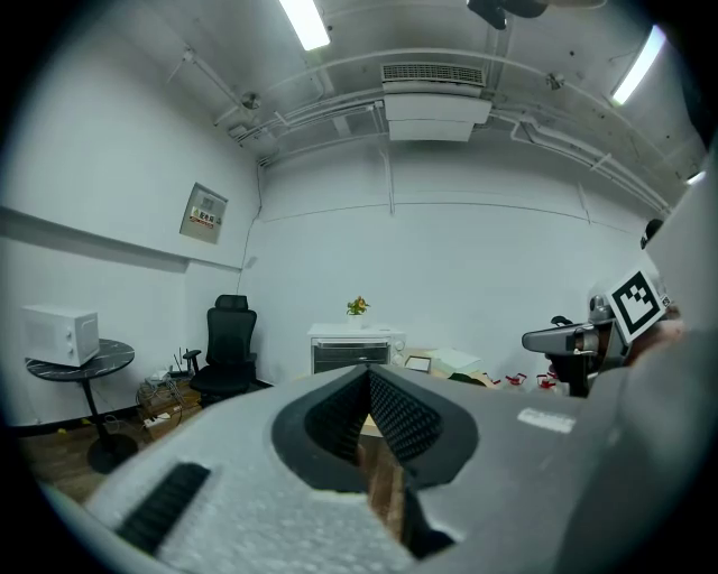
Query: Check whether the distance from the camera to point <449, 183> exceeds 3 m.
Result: No
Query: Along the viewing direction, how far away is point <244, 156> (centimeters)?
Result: About 156.6 cm
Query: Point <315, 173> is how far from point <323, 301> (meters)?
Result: About 1.545 m
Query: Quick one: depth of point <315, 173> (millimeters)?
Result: About 1810 mm
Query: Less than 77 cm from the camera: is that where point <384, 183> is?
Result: No
